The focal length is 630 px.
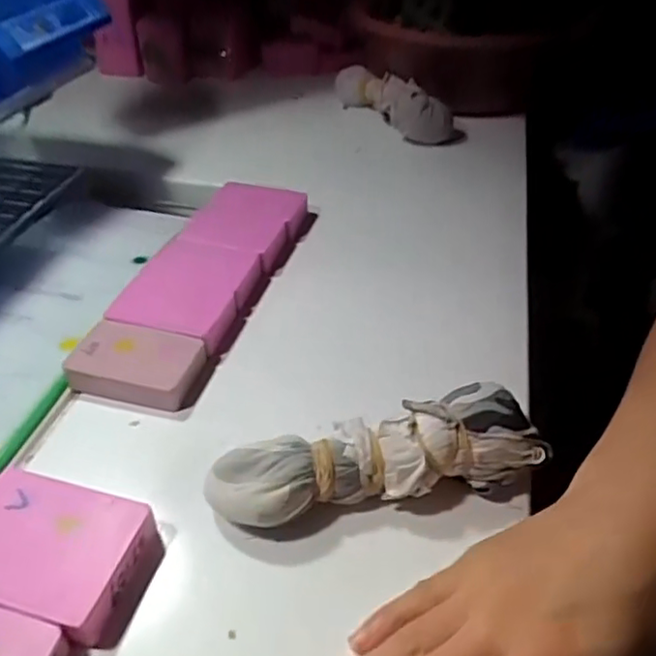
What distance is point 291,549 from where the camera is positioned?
11.48 inches

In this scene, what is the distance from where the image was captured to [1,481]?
29.4 centimetres

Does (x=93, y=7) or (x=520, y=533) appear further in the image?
(x=93, y=7)

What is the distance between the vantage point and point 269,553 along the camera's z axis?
290mm

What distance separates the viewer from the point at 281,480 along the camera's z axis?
11.19 inches

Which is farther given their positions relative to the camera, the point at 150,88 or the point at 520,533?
the point at 150,88

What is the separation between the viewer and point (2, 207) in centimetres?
52.5

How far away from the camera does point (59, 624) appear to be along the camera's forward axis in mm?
245

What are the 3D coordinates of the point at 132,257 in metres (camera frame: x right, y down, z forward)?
(-0.143, -0.051, 0.456)

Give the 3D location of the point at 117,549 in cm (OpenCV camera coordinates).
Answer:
(-9.1, 9.6, 27.1)

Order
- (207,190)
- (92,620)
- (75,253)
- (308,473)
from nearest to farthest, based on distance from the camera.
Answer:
(92,620) < (308,473) < (75,253) < (207,190)

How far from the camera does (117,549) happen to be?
27.1 centimetres

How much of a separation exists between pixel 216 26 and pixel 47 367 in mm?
483

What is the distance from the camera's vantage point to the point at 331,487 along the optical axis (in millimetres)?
291

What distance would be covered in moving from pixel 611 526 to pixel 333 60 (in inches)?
24.36

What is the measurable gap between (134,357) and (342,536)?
6.37 inches

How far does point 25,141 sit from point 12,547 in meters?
0.495

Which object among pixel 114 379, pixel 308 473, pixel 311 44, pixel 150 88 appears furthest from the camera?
pixel 150 88

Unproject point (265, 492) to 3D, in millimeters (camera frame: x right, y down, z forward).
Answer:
(-28, 74, 281)

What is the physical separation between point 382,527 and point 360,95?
47.8cm

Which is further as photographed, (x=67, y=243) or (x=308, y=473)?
(x=67, y=243)

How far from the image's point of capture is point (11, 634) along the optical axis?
0.242 metres

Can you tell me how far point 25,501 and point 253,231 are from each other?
0.260 meters
